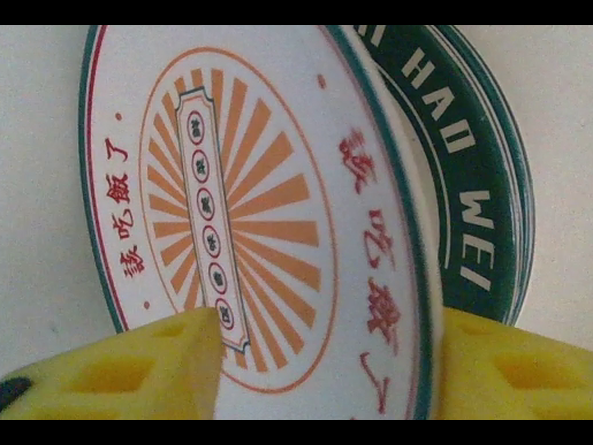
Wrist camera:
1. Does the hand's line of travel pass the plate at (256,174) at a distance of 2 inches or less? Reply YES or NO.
YES
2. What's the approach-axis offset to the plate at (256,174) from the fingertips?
1.5 inches
